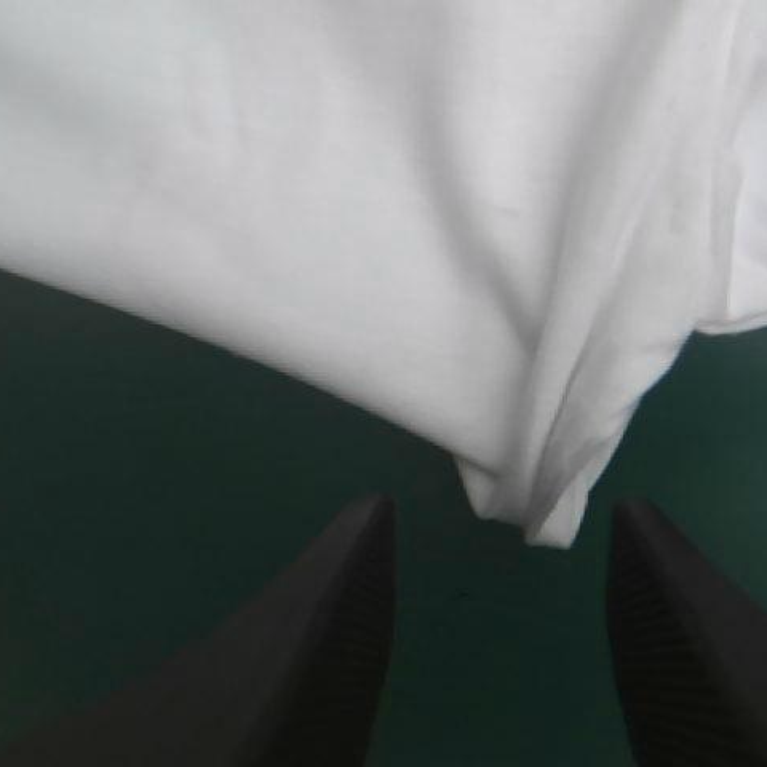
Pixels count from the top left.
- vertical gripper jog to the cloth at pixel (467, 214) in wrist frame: Up: 4.3 cm
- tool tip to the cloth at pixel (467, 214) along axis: 5.1 cm
